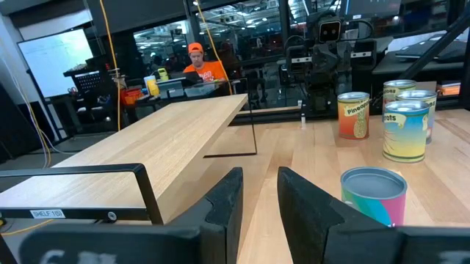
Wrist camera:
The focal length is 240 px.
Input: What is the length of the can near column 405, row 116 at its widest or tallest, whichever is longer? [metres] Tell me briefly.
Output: Roughly 0.112 metres.
